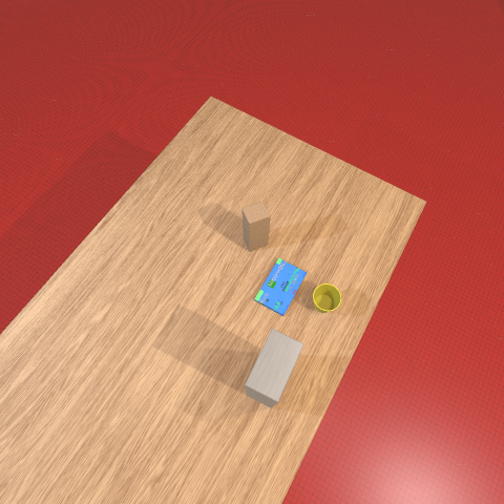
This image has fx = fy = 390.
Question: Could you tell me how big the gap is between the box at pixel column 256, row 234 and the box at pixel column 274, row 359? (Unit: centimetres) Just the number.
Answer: 18.7

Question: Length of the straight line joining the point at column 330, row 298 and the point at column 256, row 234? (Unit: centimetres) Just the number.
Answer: 17.3

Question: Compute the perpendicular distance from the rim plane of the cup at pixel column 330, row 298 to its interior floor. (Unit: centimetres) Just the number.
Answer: 3.6

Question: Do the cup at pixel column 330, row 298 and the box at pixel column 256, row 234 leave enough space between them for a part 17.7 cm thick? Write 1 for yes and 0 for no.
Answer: 0

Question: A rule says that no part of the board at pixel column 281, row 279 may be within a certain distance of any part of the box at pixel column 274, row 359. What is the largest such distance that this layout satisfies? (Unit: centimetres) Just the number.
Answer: 6.9

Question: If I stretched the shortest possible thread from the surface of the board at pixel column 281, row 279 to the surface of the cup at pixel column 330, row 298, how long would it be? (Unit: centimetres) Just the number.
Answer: 3.2

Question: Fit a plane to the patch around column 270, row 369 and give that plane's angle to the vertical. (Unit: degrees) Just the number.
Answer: 90

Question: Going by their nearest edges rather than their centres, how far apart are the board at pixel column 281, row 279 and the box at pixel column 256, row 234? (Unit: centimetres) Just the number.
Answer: 3.5

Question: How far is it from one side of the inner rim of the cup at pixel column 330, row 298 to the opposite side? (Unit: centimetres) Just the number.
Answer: 4.5

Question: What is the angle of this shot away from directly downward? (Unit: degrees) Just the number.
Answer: 24

